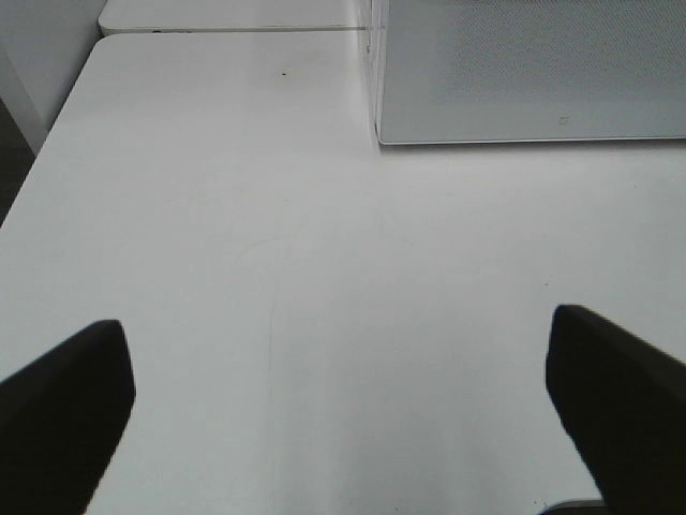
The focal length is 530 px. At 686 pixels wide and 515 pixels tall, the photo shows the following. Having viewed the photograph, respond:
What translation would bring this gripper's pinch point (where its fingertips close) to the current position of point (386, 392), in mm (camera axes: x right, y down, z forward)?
(32, 79, 251)

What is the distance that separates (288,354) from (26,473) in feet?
1.025

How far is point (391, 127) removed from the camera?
507 mm

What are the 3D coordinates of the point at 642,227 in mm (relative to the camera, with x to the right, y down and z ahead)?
(264, -5, 468)

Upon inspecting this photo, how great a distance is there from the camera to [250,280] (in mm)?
435

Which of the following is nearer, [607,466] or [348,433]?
[607,466]

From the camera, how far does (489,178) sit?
0.512 m

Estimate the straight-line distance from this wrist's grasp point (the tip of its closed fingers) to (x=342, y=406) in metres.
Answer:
0.259

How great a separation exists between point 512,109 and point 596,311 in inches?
7.84

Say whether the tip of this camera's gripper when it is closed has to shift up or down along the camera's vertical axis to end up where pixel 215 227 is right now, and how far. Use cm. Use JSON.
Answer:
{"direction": "up", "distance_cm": 3.7}

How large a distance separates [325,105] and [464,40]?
0.635 feet

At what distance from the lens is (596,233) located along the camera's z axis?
465 mm

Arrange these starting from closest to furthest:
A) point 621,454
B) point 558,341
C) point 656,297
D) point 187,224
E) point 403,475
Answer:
point 621,454, point 558,341, point 403,475, point 656,297, point 187,224

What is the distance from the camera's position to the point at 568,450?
1.136 ft

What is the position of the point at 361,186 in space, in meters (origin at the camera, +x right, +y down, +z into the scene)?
(0.020, -0.046, 0.508)

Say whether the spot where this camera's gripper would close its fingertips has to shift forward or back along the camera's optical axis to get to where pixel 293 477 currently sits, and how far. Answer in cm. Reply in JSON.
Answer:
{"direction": "forward", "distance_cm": 21.4}

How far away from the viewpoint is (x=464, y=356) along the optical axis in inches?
15.32

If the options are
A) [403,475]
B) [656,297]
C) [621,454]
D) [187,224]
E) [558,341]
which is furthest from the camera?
[187,224]

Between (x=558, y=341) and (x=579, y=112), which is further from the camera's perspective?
(x=579, y=112)

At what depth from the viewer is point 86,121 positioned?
1.892 ft

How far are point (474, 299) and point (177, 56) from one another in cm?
47.6

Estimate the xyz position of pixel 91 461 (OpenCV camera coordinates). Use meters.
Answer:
(-0.048, 0.044, 0.104)

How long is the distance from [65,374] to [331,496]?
10.76 inches

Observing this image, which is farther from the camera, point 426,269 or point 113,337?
point 426,269

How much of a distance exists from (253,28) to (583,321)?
26.77 inches

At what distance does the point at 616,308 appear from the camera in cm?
41.5

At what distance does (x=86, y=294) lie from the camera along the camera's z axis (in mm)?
427
